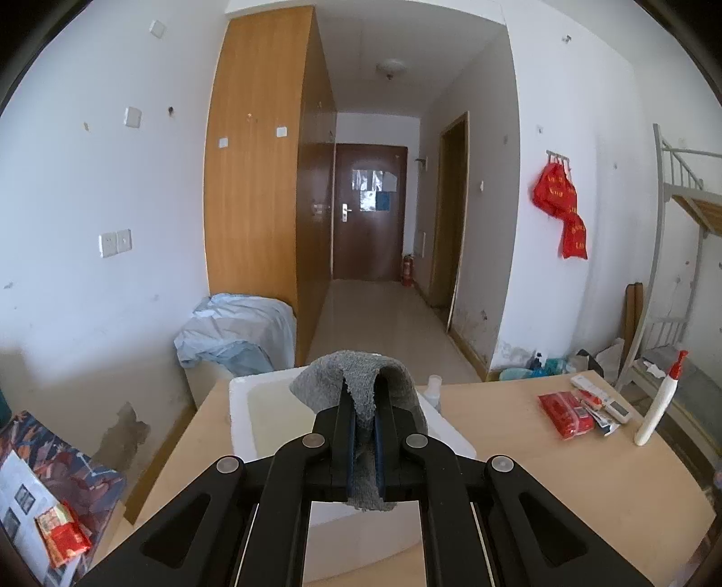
the grey towel located at <361, 384> depth (from camera):
9.8 cm.
the surface at <414, 106> depth (from camera):
281.5 cm.
camera range to the surface at <548, 125>:
112.2 cm.
the surface at <353, 121> depth estimate:
327.4 cm.
closer: the surface at <448, 477> or the surface at <135, 377>:
The surface at <448, 477>.
